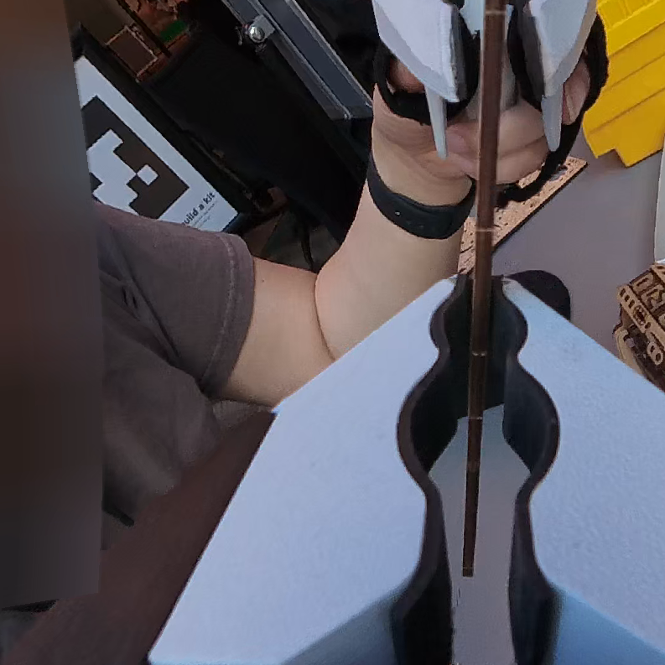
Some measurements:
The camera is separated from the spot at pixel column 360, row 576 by 7.3 cm.
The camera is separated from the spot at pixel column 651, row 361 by 30.6 cm.
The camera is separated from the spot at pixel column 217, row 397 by 51.7 cm.
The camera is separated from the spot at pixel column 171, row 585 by 7.7 cm.
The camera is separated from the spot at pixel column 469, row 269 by 60.9 cm.
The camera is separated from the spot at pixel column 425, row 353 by 10.7 cm.
